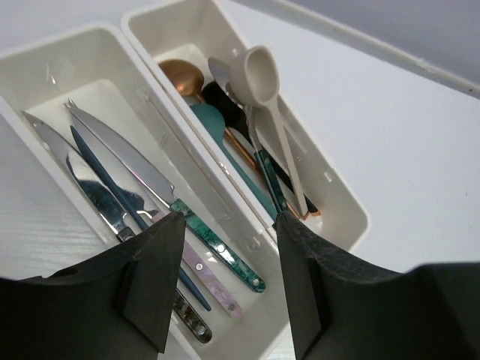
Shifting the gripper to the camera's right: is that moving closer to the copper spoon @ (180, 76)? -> no
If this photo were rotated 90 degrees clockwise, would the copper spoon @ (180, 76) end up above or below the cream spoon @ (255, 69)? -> above
